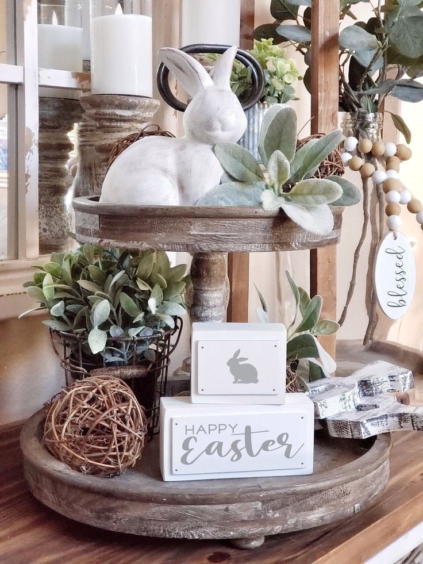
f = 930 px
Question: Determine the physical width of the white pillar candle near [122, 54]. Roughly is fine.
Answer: 8 centimeters

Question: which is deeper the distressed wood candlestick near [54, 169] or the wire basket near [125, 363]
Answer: the distressed wood candlestick

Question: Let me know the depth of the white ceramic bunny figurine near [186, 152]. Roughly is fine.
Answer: 95 centimeters

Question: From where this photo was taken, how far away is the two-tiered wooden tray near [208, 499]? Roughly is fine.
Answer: 88 centimeters

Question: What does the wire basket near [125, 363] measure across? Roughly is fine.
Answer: 13 centimeters

